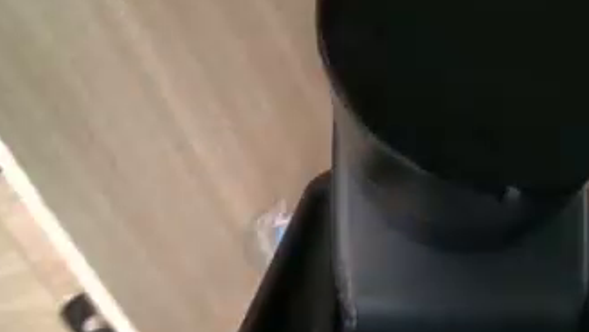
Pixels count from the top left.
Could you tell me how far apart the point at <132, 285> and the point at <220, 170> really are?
11.8 cm
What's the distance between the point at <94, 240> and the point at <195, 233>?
7.7 cm
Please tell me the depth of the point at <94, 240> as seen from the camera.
43.0 cm
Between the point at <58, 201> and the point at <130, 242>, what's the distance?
5.6 cm
